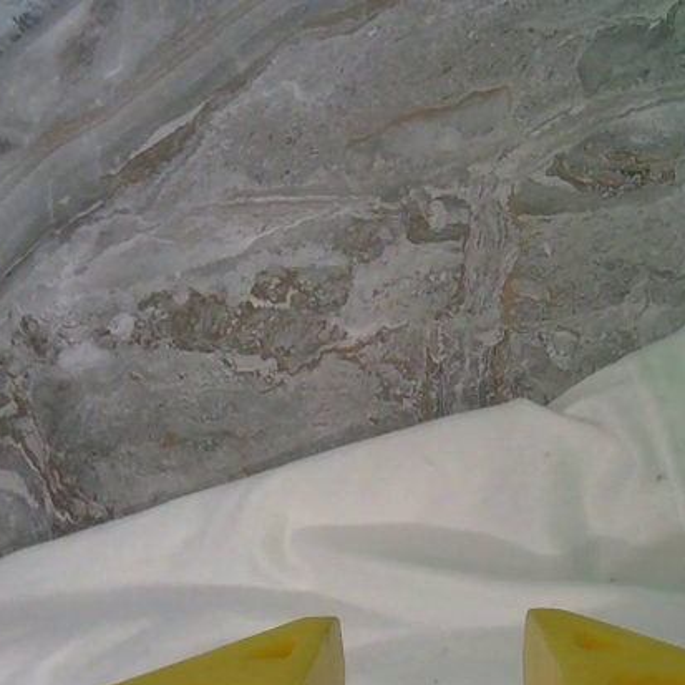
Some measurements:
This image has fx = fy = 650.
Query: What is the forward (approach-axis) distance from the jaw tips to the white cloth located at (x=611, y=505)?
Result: approximately 9.3 centimeters
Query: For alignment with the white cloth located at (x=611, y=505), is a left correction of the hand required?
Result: no
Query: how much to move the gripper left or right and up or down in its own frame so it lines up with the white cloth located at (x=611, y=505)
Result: right: 5.5 centimeters and down: 4.0 centimeters
